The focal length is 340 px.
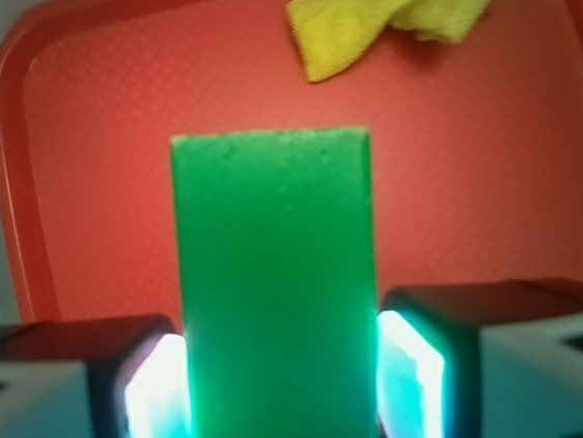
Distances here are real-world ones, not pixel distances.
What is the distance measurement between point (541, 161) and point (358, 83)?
12.8 cm

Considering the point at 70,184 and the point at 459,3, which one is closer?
the point at 459,3

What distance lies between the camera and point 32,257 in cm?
20.5

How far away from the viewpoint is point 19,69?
8.10 inches

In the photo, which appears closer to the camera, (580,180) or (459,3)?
(459,3)

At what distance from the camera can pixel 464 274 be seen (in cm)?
21.3

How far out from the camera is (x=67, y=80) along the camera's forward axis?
20.9 cm

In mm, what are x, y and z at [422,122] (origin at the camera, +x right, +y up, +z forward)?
(81, 60, 210)

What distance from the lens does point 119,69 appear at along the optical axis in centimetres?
20.9

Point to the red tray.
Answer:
(103,119)

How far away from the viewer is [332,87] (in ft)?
0.69

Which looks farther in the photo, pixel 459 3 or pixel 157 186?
pixel 157 186

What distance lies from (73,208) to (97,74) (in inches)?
3.44

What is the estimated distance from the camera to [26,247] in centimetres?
20.3

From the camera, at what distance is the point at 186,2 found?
20.6cm

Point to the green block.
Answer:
(272, 285)

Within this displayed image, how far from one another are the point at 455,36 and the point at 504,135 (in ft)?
0.25

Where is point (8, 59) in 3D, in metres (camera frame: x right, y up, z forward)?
(-0.186, 0.105, 0.200)

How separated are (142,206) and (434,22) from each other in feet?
0.65
